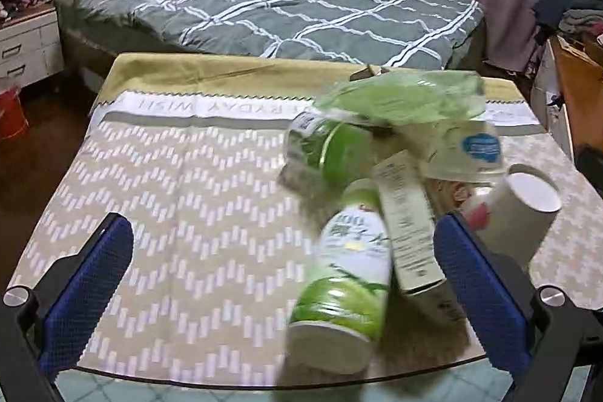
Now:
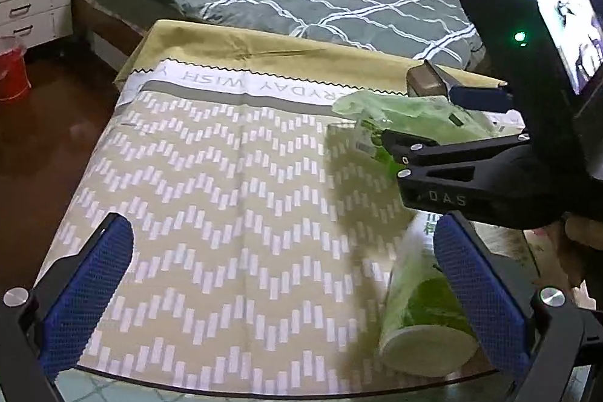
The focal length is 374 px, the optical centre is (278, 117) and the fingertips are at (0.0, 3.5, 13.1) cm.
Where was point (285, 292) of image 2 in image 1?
[208, 293]
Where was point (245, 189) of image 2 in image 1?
[181, 203]
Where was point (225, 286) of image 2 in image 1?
[156, 288]
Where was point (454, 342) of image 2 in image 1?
[346, 341]
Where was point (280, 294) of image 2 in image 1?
[203, 294]
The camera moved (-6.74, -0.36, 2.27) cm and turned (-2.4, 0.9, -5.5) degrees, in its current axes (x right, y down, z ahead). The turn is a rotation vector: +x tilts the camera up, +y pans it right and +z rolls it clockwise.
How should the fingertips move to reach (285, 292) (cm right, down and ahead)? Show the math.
Same point in image 1: (208, 293)
Lens distortion: too large to triangulate
Depth: about 21.5 cm
Right of the camera: about 0.4 cm
Down from the camera: about 11.0 cm
From the fingertips = (right, down, depth) - fingertips = (0.4, 11.0, 21.5) - (0.0, 3.5, 13.1) = (0.4, 7.5, 8.4) cm
Between the fingers? no
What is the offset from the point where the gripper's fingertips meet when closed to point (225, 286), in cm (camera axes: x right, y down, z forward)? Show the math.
Same point in image 1: (156, 288)
Lens distortion: too large to triangulate
Depth: about 21.1 cm
Right of the camera: about -3.2 cm
Down from the camera: about 10.4 cm
From the fingertips = (right, down, depth) - fingertips = (-3.2, 10.4, 21.1) - (0.0, 3.5, 13.1) = (-3.2, 6.9, 8.0) cm
Between the fingers? no
